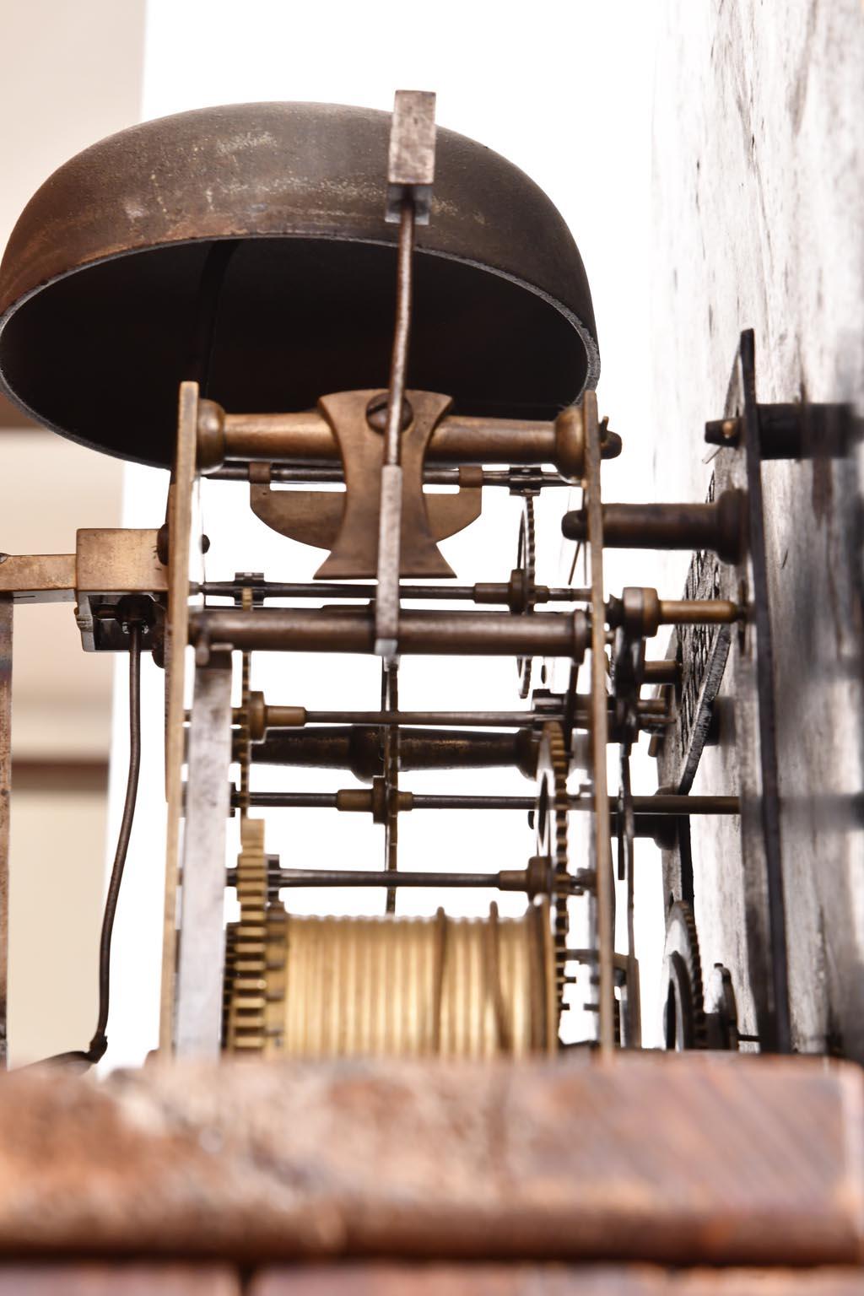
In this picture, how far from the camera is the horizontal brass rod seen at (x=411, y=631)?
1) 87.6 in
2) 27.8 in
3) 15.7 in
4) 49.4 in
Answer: 3
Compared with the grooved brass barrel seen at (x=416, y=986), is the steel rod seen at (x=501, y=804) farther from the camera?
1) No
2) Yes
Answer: 2
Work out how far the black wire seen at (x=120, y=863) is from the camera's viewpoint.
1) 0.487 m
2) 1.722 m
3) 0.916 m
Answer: 1
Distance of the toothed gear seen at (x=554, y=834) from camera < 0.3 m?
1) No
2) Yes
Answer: 1
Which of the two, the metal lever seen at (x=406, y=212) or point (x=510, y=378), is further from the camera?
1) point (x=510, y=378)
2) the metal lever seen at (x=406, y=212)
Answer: 1
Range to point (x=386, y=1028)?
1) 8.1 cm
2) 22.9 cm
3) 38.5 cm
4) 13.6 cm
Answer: 3
